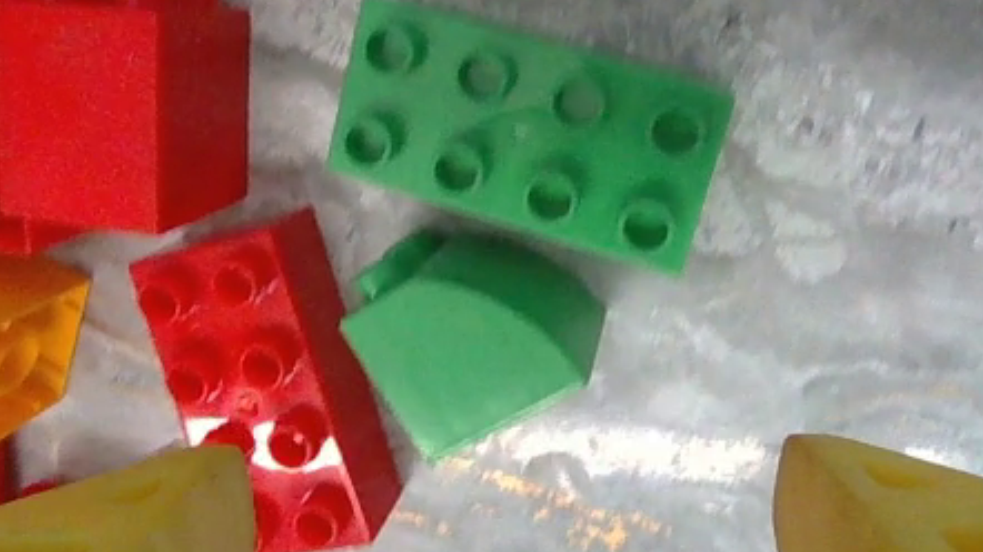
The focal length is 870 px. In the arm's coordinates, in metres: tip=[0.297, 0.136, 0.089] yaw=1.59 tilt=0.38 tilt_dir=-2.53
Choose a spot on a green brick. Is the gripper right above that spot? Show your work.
Green brick: pixel (474, 330)
Spot straight below the gripper: (577, 336)
Gap right in the picture ≈ -0.015 m
Gap up in the picture ≈ 0.002 m
Picture right, in the arm's axes = (cos(yaw), sin(yaw)) = (cos(1.59), sin(1.59)) = (-0.019, 1.000)
Picture up, in the arm's axes = (-sin(yaw), cos(yaw)) = (-1.000, -0.019)
Move = gap right * picture right + gap up * picture up = -0.015 * (-0.019, 1.000) + 0.002 * (-1.000, -0.019) = (-0.002, -0.015) m
Target = tip + move = (0.297, 0.136) + (-0.002, -0.015) = (0.295, 0.121) m
Distance to move = sqrt((-0.002)^2 + (-0.015)^2) = 0.015 m
Lined up (within 0.02 m)? 0.015 < 0.02, so yes
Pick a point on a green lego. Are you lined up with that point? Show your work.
Green lego: pixel (583, 148)
Spot straight below the gripper: (577, 336)
Gap right in the picture ≈ 0.001 m
Gap up in the picture ≈ 0.030 m
Picture right, in the arm's axes = (cos(yaw), sin(yaw)) = (cos(1.59), sin(1.59)) = (-0.019, 1.000)
Picture up, in the arm's axes = (-sin(yaw), cos(yaw)) = (-1.000, -0.019)
Move = gap right * picture right + gap up * picture up = 0.001 * (-0.019, 1.000) + 0.030 * (-1.000, -0.019) = (-0.030, 0.000) m
Target = tip + move = (0.297, 0.136) + (-0.030, 0.000) = (0.267, 0.136) m
Distance to move = sqrt((-0.030)^2 + 0.000^2) = 0.030 m
Lined up (within 0.02 m)? 0.030 >= 0.02, so no
